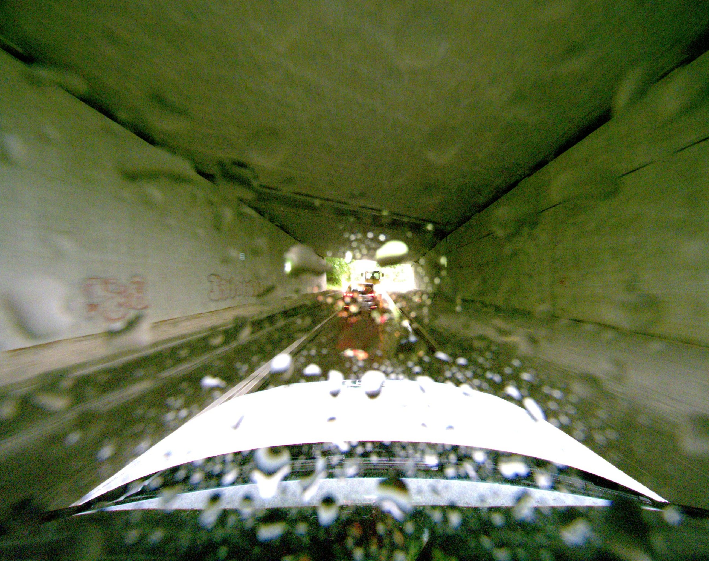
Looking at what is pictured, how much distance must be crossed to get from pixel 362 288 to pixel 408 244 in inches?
778

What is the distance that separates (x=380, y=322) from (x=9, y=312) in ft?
32.9

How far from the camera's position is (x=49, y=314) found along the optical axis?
249 inches

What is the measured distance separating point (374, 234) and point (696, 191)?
67.9ft

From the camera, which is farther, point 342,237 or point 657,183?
point 342,237

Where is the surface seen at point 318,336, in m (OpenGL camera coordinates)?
(-1.15, -1.59, -7.46)

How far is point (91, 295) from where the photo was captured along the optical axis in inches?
285

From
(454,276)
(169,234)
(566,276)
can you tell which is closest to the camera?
(566,276)

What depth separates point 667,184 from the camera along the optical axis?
5.63m

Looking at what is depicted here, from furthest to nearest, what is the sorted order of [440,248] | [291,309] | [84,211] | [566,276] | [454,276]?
[440,248]
[454,276]
[291,309]
[566,276]
[84,211]

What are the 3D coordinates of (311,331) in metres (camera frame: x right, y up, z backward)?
(-1.44, -1.58, -8.05)

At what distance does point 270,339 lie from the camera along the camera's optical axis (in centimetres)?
707

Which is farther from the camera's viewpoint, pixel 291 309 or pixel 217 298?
pixel 291 309

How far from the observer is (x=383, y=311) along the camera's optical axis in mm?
13226

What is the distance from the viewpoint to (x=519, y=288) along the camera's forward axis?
1157 cm

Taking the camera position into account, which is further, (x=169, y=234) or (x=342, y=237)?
(x=342, y=237)

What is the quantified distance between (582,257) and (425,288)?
86.1 ft

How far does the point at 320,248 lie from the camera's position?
3291 cm

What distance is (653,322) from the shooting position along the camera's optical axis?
5.98 m

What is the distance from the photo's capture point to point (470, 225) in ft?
57.2

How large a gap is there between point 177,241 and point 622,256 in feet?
47.0

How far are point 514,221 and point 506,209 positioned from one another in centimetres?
180

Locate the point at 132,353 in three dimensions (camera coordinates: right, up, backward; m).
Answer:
(-4.88, -1.57, -5.71)
